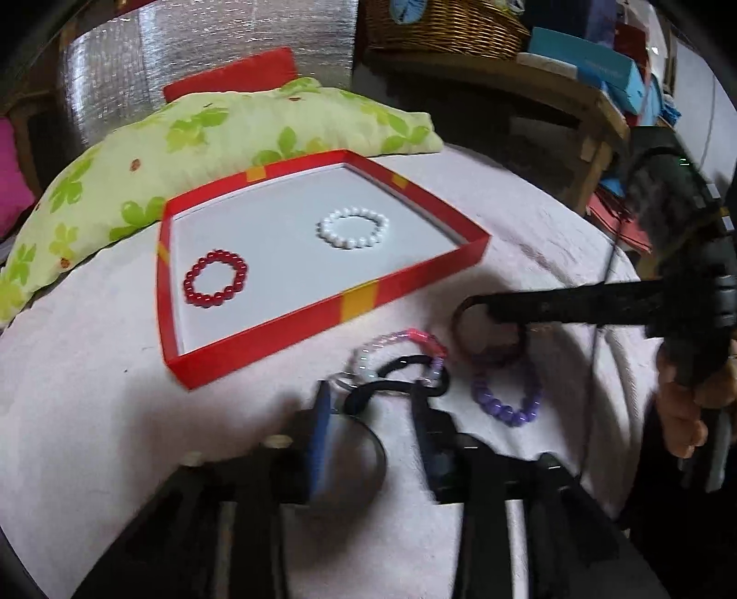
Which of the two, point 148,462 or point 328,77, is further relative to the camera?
point 328,77

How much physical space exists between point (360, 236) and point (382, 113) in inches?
12.60

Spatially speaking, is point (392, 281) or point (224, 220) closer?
point (392, 281)

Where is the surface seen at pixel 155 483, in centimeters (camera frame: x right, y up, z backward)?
(-12.8, -10.0, -11.1)

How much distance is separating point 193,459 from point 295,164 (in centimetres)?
37.9

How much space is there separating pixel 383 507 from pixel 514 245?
0.290 m

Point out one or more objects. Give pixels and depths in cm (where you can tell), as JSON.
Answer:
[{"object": "black hair tie", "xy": [395, 373]}, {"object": "red tray", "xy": [277, 334], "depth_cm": 16.3}]

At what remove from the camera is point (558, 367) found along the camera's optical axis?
0.586 feet

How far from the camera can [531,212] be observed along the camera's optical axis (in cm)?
35.7

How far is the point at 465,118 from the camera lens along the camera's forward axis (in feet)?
2.624

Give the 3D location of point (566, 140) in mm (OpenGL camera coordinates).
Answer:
(560, 496, -534)

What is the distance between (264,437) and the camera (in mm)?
141

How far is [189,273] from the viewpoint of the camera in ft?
0.681

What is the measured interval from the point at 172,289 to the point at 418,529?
249 mm

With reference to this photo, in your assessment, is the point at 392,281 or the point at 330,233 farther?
the point at 330,233

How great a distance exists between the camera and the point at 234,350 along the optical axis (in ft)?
0.496

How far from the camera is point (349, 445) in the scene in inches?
5.59

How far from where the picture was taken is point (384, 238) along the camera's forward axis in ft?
0.844
